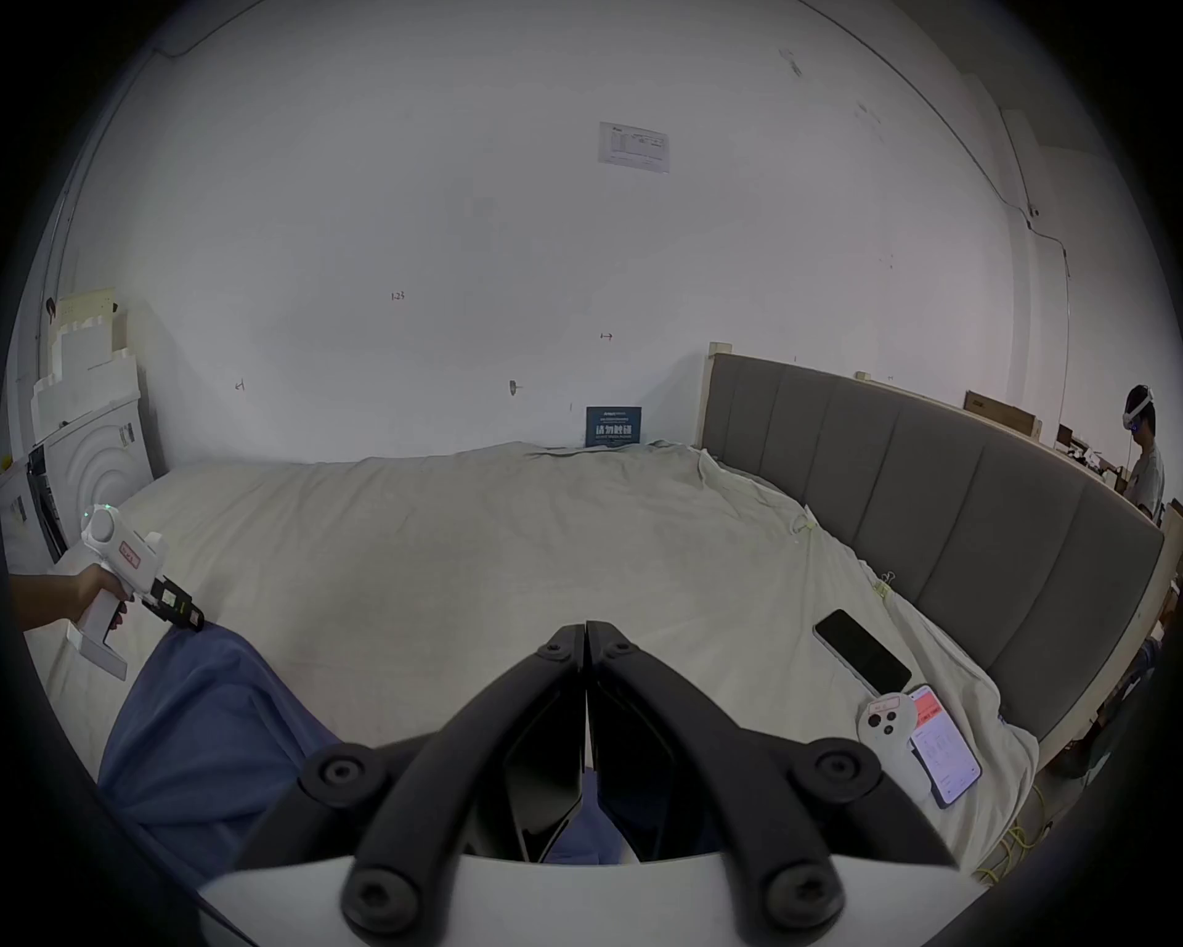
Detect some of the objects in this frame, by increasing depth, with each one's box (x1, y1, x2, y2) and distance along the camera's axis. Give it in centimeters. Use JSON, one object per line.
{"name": "black smartphone", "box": [814, 609, 911, 695], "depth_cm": 37.1}
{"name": "dark blue box", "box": [585, 407, 641, 447], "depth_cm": 110.4}

